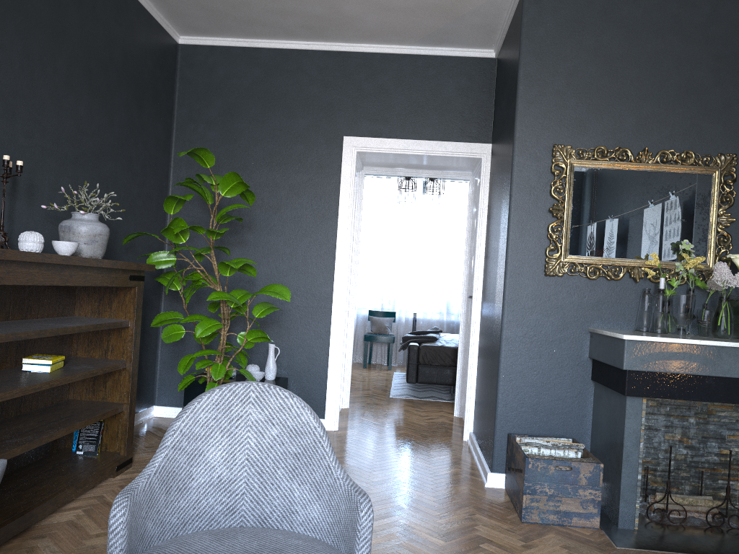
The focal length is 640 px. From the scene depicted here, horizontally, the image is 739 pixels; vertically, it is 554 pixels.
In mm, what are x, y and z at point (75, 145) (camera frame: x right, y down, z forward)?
(-1671, -806, 3636)

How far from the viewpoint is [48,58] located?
3.32 m

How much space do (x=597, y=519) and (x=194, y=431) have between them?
2241 millimetres

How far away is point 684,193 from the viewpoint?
370cm

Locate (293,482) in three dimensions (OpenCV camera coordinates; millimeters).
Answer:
(-220, 563, 1848)

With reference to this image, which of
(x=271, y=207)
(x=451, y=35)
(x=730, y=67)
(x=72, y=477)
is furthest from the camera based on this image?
(x=271, y=207)

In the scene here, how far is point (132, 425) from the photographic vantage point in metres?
3.64

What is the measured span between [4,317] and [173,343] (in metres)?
2.06

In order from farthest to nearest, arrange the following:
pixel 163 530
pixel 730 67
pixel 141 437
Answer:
pixel 141 437 → pixel 730 67 → pixel 163 530

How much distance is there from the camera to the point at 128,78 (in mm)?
4232

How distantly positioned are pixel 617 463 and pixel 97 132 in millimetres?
3499

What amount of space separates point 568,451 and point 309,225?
103 inches

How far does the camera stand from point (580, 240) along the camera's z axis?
373 cm

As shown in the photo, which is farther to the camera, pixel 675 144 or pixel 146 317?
pixel 146 317

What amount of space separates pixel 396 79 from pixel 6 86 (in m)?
2.82

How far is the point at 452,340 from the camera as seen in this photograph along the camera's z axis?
7.10m

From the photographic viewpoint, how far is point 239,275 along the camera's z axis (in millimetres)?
5022

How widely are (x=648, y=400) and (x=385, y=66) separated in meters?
3.07

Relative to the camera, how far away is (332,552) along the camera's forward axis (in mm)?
1688

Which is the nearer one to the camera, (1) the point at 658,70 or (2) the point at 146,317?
(1) the point at 658,70

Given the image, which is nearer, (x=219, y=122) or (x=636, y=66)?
(x=636, y=66)

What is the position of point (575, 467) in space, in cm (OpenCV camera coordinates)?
(102, 89, 317)

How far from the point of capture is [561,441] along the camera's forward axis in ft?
11.5
